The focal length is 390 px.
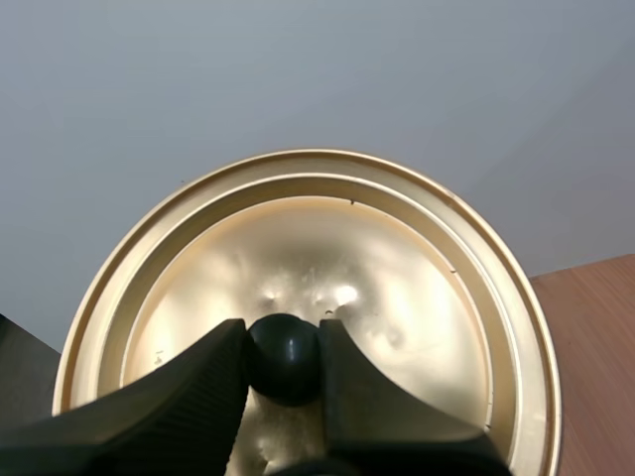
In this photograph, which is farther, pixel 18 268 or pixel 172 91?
pixel 18 268

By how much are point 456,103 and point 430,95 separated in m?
0.03

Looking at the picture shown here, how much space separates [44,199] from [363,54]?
0.33 meters

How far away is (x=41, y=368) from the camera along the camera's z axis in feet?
5.62

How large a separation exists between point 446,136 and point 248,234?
27.1 centimetres

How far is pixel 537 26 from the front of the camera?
0.31m

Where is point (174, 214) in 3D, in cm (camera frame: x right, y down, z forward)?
(-6.5, -1.0, 16.5)

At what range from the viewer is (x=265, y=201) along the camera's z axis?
0.17m

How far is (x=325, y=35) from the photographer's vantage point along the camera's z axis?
304 mm

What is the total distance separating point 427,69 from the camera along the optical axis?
329 mm

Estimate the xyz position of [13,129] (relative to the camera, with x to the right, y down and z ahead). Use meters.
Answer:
(-0.267, -0.093, 0.328)

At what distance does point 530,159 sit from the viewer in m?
0.40

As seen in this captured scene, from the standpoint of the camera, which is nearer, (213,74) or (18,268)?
(213,74)

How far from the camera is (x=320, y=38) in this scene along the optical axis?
11.99 inches

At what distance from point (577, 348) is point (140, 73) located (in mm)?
519

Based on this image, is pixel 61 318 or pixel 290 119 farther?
pixel 61 318

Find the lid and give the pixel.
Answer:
(397, 269)

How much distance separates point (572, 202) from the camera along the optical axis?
43.9 cm
